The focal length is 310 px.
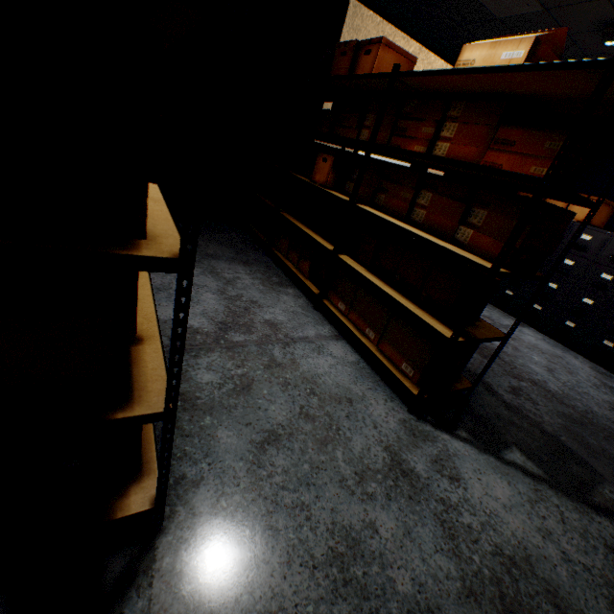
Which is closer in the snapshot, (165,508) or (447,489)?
(165,508)

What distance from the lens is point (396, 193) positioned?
2270mm

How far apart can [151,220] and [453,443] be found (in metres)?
1.85

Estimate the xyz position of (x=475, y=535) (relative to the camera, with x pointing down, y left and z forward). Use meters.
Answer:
(0.96, -0.71, 1.29)

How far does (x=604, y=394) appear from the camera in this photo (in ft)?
9.39

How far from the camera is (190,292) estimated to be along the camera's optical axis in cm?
63

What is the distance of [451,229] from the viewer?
1906mm

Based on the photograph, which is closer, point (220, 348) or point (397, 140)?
point (220, 348)

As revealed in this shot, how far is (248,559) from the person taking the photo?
3.29ft

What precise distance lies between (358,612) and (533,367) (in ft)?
9.37

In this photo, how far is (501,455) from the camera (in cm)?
176

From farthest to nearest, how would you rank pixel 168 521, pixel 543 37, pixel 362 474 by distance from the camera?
1. pixel 543 37
2. pixel 362 474
3. pixel 168 521

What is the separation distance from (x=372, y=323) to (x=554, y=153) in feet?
4.49

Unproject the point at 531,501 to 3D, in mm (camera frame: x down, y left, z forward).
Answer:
(970, -1118, 1532)

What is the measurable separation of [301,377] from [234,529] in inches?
35.6

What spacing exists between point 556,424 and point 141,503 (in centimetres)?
263

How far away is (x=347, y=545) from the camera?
1.12 metres

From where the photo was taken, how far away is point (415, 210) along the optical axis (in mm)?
2139

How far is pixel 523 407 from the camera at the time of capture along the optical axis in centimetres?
228

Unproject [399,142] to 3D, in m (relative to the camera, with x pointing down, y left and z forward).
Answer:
(-1.22, -0.69, 2.28)

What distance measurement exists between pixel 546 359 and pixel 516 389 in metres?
1.10

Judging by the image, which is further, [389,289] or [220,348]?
[389,289]

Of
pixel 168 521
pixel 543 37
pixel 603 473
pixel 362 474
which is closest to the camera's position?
pixel 168 521
